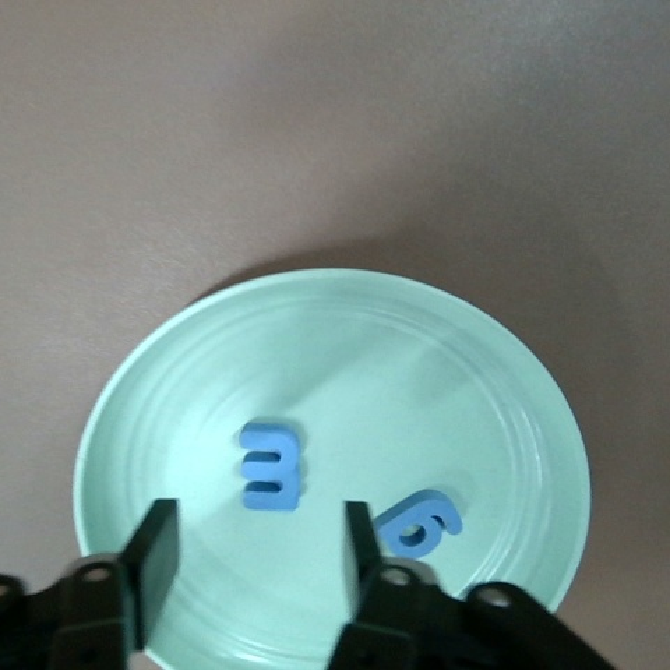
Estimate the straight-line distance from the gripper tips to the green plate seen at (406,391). 87 millimeters
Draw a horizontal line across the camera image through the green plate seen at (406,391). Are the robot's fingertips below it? yes
